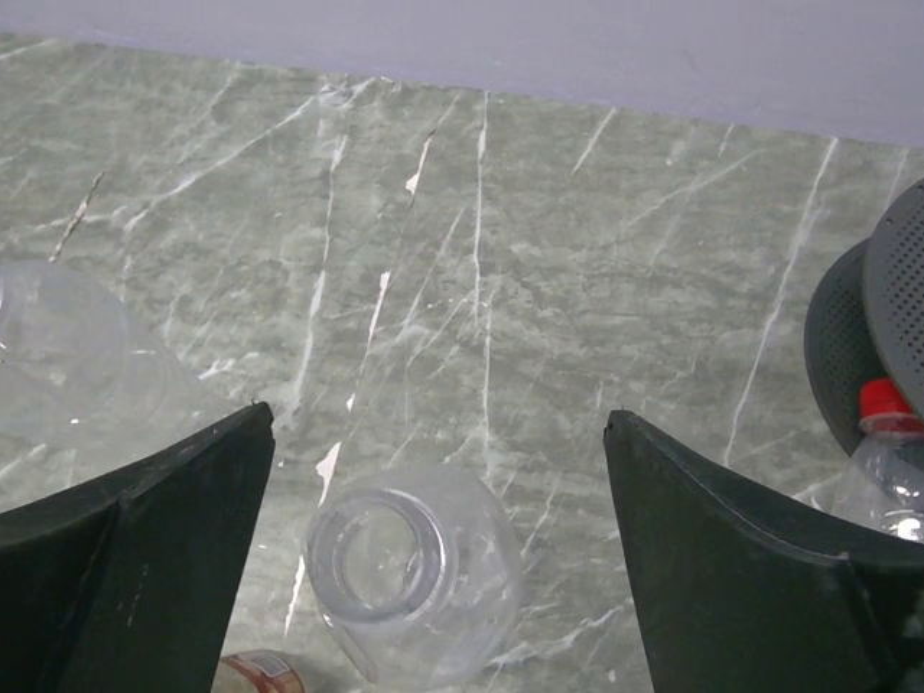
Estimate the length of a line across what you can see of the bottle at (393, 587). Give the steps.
Actual span ≈ 10.5 cm
Edge pixels: (321, 611), (517, 546)
Span in the image = √((517 − 321)² + (611 − 546)²) = 206 px
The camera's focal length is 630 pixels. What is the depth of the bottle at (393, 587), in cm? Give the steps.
Depth = focal length × actual span / span in the image = 630 × 10.5 / 206 = 32.1 cm
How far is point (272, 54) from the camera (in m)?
0.47
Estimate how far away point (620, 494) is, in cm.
13.7
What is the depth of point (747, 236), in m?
0.40
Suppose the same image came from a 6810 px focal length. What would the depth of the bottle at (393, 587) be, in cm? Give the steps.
Depth = focal length × actual span / span in the image = 6810 × 10.5 / 206 = 347.1 cm
